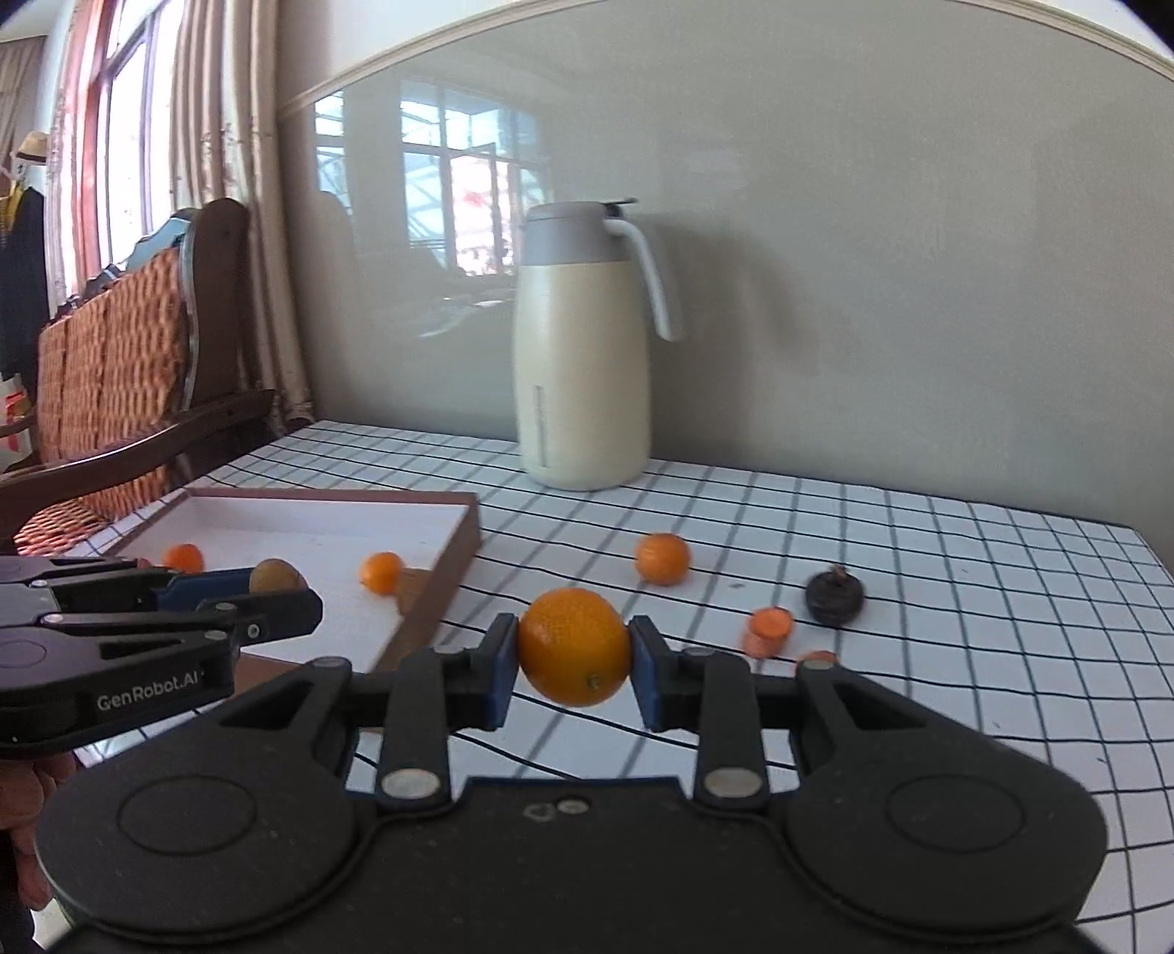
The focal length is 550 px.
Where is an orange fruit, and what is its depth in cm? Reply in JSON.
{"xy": [572, 641], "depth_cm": 12.9}
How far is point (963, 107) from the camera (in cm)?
32.6
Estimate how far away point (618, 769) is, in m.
0.245
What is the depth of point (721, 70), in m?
0.422
